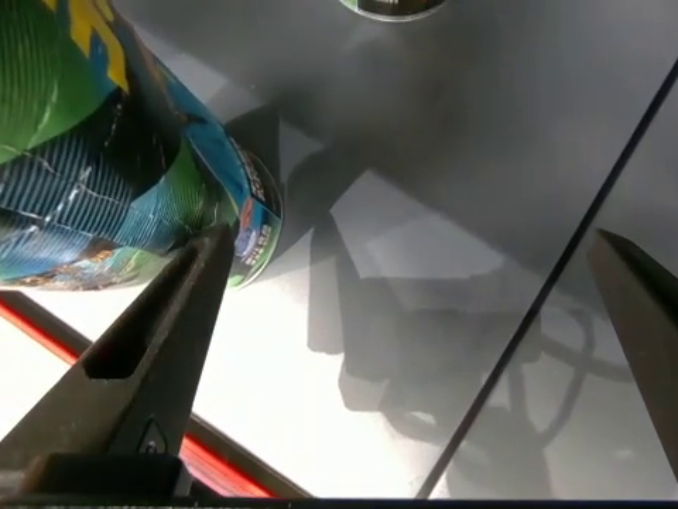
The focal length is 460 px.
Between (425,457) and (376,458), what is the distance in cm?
2.0

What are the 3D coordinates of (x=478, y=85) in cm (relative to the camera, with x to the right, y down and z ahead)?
(6.3, -7.7, 20.5)

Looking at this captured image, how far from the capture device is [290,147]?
0.207 meters

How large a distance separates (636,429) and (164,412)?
0.587 feet

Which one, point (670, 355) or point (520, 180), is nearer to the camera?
point (670, 355)

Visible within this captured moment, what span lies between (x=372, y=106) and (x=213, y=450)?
0.161m

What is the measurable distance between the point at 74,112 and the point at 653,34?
0.235m

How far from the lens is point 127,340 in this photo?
0.085m

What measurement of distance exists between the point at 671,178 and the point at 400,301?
0.429ft

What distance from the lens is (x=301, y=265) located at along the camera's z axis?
7.79 inches

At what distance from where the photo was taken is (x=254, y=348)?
7.67 inches

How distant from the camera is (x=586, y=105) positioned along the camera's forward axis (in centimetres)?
19.8

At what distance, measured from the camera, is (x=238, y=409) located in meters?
0.193

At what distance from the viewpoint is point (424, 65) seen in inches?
8.20

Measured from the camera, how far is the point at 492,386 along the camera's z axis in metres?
0.182

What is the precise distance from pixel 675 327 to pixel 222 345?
0.162 meters

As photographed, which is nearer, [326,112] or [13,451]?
[13,451]

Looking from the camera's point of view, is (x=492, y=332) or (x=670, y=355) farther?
(x=492, y=332)

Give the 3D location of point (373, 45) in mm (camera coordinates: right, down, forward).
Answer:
(16, -96, 212)

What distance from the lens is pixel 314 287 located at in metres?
0.196

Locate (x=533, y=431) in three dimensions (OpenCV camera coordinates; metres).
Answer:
(0.077, 0.070, 0.178)
